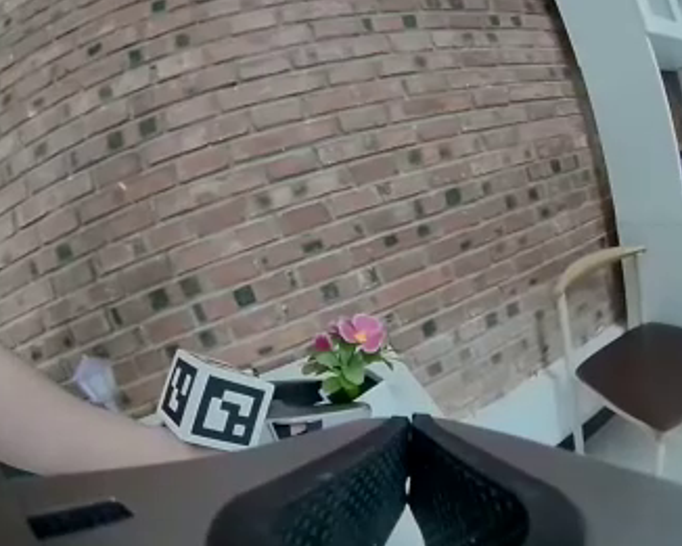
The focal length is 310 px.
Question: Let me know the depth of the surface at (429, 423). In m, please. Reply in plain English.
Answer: The z-distance from the camera to the surface at (429, 423) is 0.096 meters.

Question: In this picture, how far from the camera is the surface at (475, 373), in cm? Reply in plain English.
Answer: From the viewpoint of this photo, the surface at (475, 373) is 80.6 centimeters away.

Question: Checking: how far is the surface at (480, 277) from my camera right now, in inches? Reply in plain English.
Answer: The z-distance from the camera to the surface at (480, 277) is 30.5 inches.

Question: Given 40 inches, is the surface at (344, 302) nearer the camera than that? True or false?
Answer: True.

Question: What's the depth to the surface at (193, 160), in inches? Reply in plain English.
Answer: The estimated depth of the surface at (193, 160) from the camera is 25.7 inches.

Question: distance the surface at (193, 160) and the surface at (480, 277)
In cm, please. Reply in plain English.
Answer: Going straight from the surface at (193, 160) to the surface at (480, 277) covers 73.7 centimeters.

